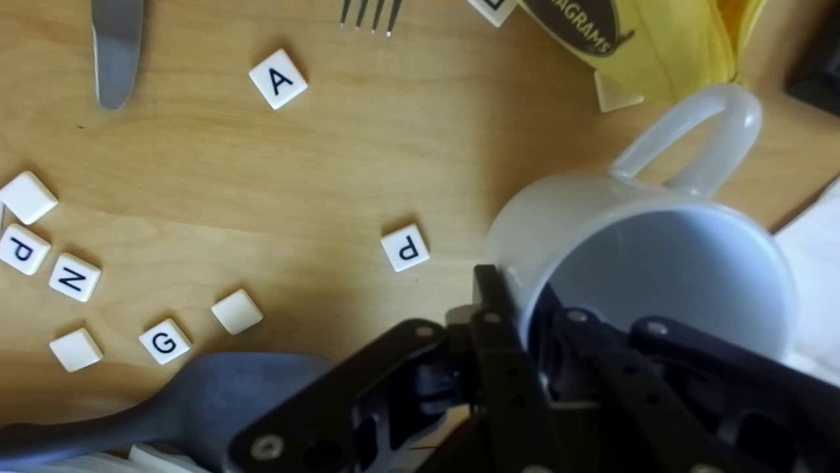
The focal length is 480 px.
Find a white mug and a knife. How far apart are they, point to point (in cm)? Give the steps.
White mug: at (640, 250), depth: about 19.8 cm
Knife: at (115, 87), depth: about 21.0 cm
Offset across the image: about 23.4 cm
Depth offset = 21.0 - 19.8 = 1.2 cm
Total distance = sqrt(offset across the image^2 + depth offset^2) = sqrt(23.4^2 + 1.2^2) = 23.4 cm
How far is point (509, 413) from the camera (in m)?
0.085
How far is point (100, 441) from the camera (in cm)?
24.3
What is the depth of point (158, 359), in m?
0.247
